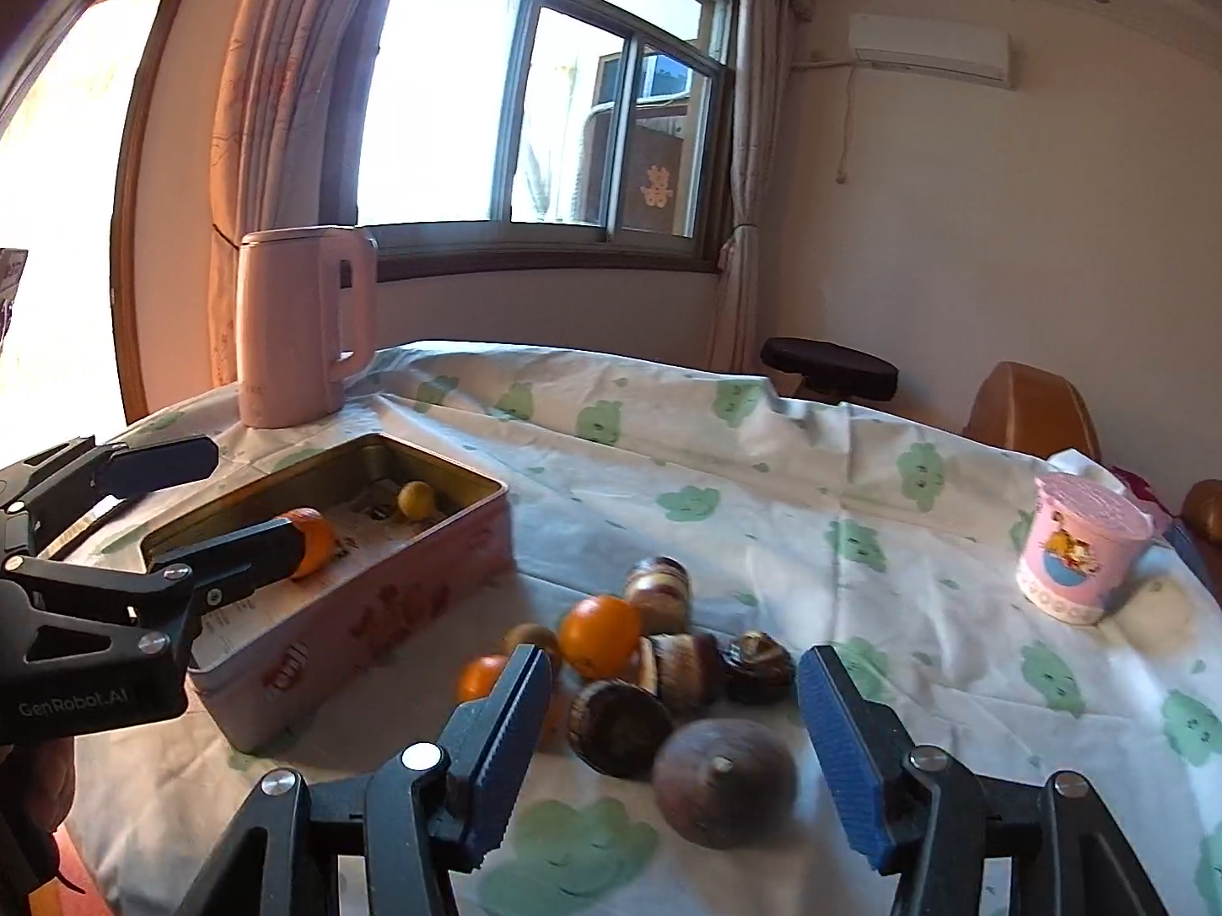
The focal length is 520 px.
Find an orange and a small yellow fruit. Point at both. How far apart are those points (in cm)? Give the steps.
Orange: pixel (602, 629), depth: about 21.6 cm
Small yellow fruit: pixel (414, 499), depth: about 30.1 cm
Difference across the image: about 14.7 cm
Depth difference = 30.1 - 21.6 = 8.5 cm
Total distance = sqrt(difference across the image^2 + depth difference^2) = sqrt(14.7^2 + 8.5^2) = 17.0 cm
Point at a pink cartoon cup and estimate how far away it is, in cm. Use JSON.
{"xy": [1089, 534], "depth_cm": 26.1}
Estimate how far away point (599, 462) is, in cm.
41.8
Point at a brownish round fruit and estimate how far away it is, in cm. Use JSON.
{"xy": [724, 781], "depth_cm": 14.0}
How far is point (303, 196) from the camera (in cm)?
76.0
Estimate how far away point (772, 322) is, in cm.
246.8
